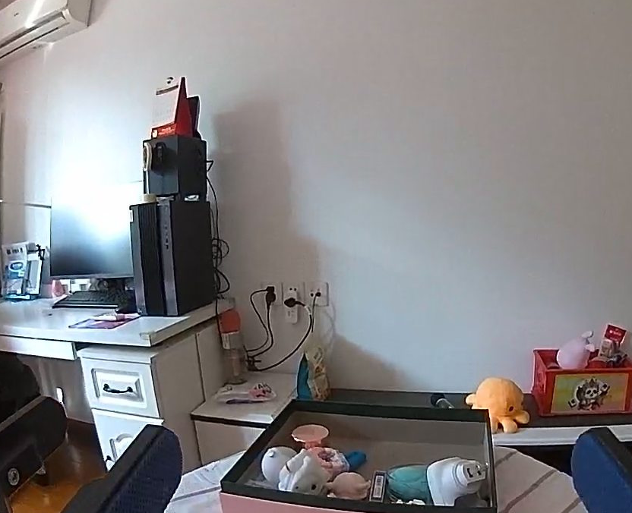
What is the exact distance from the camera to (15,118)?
2111 millimetres

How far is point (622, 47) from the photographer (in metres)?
1.334

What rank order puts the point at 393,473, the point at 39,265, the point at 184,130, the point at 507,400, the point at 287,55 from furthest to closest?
the point at 39,265, the point at 287,55, the point at 184,130, the point at 507,400, the point at 393,473

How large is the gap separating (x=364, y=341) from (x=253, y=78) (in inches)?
42.59

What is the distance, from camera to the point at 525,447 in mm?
1158

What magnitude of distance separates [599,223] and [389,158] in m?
0.775

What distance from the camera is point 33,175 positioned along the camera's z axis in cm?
207.0

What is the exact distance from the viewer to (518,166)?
1474 mm

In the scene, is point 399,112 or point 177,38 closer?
point 399,112

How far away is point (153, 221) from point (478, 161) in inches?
43.11

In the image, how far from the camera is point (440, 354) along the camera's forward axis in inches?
62.10

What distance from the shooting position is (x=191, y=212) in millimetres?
1559

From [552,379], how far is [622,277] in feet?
1.569

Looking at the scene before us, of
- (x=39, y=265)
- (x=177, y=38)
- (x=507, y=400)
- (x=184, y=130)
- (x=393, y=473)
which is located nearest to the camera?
(x=393, y=473)

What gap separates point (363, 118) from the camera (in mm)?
1610

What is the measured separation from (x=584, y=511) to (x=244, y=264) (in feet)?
4.901

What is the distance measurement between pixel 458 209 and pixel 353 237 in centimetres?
37.6

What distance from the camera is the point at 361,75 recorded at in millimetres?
1604

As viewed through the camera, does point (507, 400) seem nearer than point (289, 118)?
Yes

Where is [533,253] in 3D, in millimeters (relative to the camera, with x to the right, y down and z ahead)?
(736, -21, 1475)

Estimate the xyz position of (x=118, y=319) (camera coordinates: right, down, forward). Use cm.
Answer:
(-65.5, 19.4, 143.6)

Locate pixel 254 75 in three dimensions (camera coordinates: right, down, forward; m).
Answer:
(-0.248, -0.700, 1.712)
